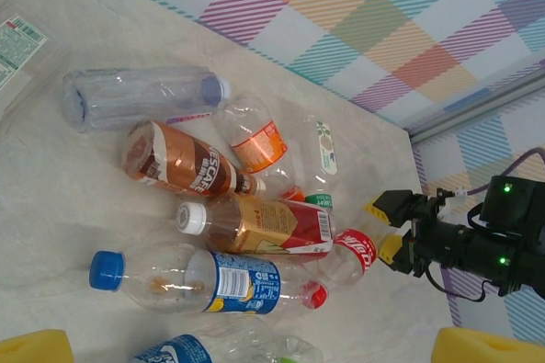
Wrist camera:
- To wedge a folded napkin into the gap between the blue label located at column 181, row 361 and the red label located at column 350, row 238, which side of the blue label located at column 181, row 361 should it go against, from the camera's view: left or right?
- right
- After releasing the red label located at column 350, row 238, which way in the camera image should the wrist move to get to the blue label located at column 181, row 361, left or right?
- left
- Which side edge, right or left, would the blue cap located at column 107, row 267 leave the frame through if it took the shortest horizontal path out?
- left
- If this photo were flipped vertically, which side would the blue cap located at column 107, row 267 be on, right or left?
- left
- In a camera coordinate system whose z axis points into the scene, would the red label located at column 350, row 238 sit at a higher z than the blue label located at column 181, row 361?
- yes
